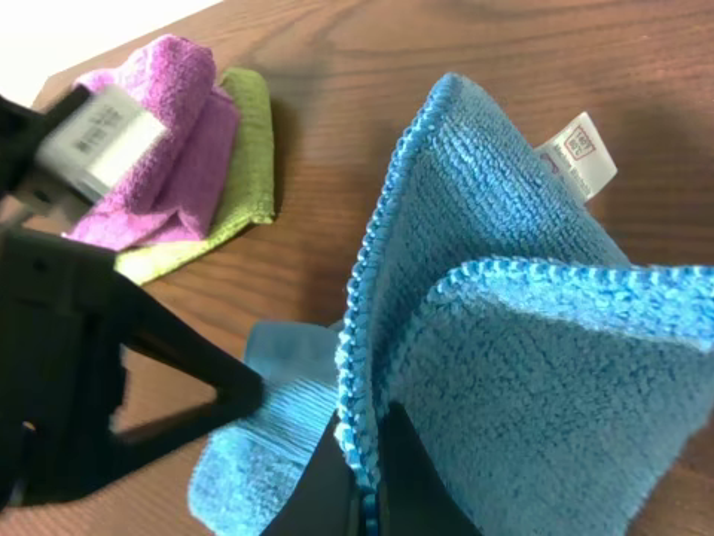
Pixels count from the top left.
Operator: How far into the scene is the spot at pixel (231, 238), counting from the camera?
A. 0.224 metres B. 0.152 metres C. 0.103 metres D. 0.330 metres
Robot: D
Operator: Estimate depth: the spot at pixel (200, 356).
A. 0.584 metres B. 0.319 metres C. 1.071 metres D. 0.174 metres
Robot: D
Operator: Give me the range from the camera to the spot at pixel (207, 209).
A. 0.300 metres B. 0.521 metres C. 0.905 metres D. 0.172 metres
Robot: A
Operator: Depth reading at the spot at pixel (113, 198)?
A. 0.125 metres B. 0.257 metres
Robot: B
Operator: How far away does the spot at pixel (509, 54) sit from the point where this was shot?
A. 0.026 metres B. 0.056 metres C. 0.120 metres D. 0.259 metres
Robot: D
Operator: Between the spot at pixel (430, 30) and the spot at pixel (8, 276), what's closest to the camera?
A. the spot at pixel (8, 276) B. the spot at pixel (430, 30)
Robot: A
